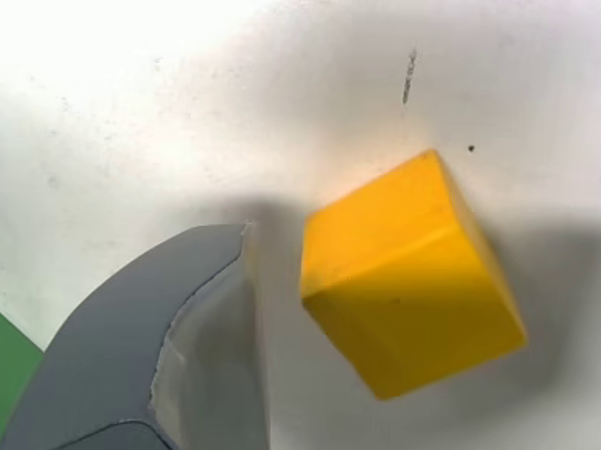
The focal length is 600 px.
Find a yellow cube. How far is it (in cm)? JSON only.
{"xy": [403, 286], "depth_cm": 13.8}
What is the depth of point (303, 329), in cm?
19.8
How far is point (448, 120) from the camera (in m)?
0.153
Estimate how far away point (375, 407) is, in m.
0.215
